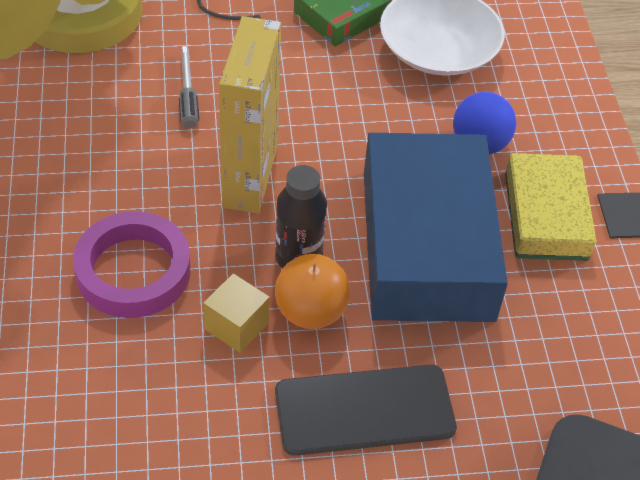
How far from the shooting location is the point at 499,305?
41.82 inches

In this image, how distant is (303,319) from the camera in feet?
3.392

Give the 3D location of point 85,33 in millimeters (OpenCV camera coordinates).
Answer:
(-252, -222, 1255)

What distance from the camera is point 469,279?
3.399ft

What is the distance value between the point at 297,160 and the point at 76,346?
0.997 feet

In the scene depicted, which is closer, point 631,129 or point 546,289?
point 546,289

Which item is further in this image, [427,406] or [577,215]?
[577,215]

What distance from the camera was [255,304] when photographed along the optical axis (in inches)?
40.64

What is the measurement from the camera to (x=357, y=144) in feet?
3.988

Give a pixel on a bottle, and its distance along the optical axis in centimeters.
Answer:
(300, 216), 104.4 centimeters

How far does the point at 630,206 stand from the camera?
117.7cm

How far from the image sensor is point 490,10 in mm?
1309

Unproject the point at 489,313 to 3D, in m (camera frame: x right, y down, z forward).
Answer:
(0.155, 0.067, 1.072)

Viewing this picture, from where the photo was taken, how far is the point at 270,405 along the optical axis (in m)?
1.017

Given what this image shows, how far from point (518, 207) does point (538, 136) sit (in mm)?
135

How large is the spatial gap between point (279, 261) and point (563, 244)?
271mm

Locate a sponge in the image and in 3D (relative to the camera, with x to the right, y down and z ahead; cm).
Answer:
(549, 207), at (22.3, -3.2, 113.4)

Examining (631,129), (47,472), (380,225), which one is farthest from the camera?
(631,129)

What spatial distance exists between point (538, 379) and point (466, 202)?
0.579ft
